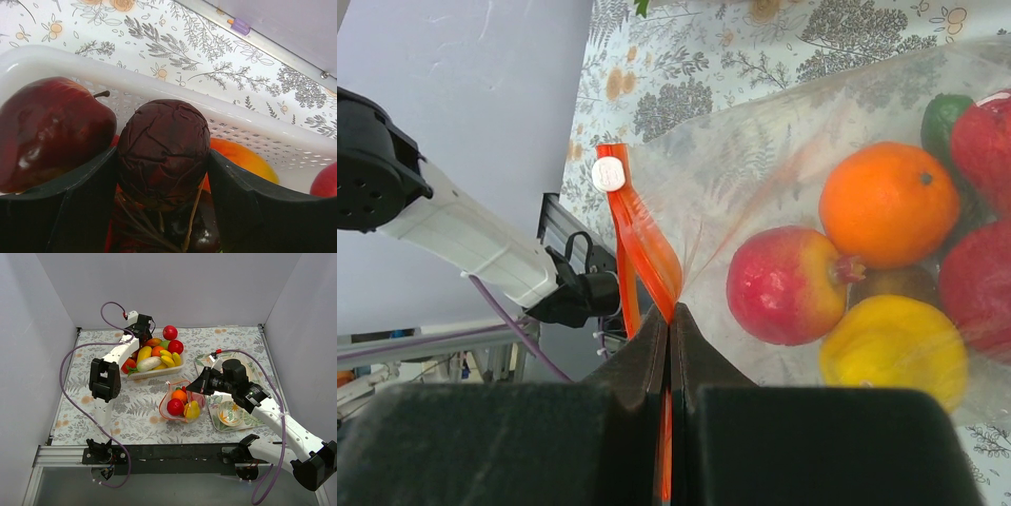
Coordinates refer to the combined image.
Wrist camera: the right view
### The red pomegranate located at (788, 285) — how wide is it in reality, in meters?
About 0.074 m across.

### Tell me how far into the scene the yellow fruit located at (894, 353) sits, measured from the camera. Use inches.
8.4 in.

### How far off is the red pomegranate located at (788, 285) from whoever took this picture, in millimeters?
243 mm.

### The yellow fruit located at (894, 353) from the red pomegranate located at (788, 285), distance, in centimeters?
Looks like 6.5 cm.

